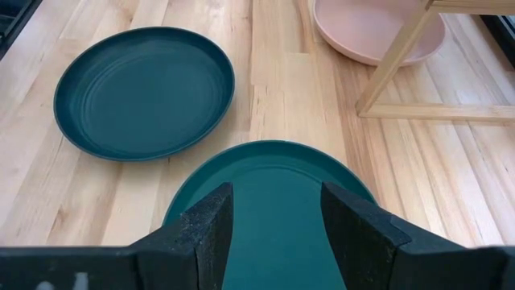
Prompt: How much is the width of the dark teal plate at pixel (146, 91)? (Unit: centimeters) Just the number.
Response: 19.6

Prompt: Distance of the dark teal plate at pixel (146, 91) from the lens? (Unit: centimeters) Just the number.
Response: 31.9

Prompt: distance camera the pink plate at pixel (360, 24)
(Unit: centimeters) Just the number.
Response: 41.5

